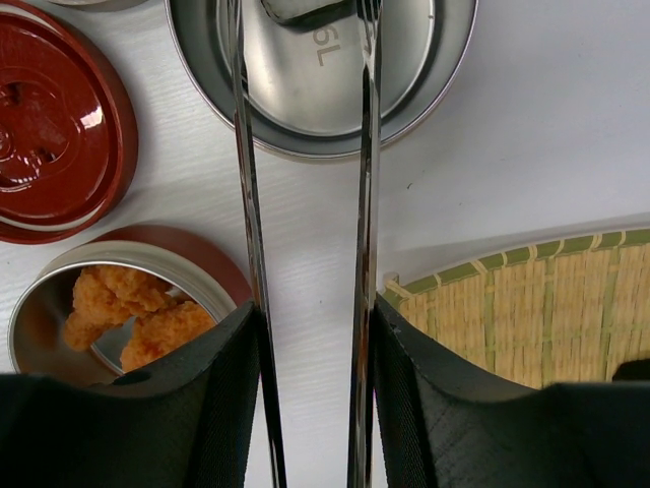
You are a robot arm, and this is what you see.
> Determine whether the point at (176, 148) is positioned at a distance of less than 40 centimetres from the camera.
yes
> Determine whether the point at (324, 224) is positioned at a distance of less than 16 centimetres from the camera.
no
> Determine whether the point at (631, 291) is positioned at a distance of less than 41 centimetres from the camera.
yes
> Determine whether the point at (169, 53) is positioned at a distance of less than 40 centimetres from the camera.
yes
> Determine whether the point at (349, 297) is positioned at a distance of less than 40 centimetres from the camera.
yes
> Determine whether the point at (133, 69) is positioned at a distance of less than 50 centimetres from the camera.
yes
